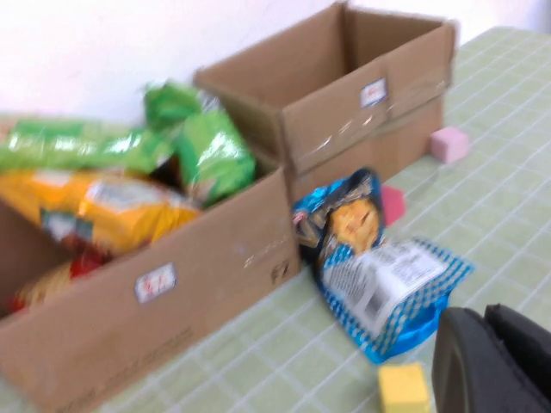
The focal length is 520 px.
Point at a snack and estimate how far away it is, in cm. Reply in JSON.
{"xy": [106, 214], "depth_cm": 41.2}
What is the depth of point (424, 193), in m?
0.68
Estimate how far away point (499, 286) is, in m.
0.54
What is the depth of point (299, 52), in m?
0.72
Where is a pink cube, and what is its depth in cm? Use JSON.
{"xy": [448, 141], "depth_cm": 71.1}
